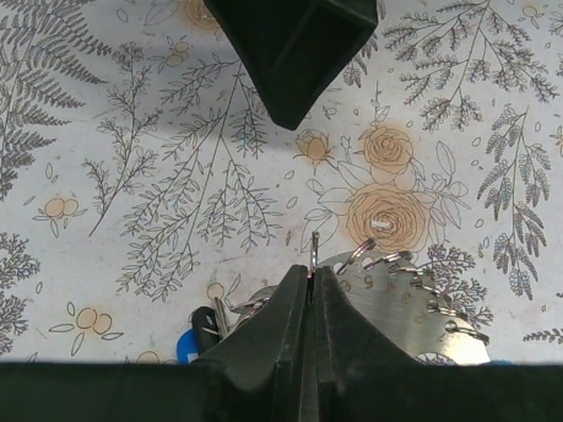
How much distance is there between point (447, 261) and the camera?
0.222 metres

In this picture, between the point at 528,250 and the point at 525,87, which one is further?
the point at 525,87

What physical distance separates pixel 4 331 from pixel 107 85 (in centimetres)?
13.8

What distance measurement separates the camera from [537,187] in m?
0.235

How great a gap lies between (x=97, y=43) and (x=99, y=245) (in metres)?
0.129

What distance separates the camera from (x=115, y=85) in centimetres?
27.5

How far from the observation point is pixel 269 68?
207 mm

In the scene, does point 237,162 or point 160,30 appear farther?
point 160,30

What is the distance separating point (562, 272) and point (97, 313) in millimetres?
217

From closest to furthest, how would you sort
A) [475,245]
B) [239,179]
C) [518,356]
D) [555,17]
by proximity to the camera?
[518,356]
[475,245]
[239,179]
[555,17]

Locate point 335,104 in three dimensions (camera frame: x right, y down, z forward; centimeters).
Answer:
(3.0, -5.8, 26.2)

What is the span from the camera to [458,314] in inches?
8.26

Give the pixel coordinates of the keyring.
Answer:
(315, 247)

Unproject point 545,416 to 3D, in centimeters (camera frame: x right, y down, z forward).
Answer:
(1.8, 1.4, 3.1)

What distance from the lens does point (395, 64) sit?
271mm

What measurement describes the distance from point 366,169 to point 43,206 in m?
0.163

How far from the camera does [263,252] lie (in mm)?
229

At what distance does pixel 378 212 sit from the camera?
234mm
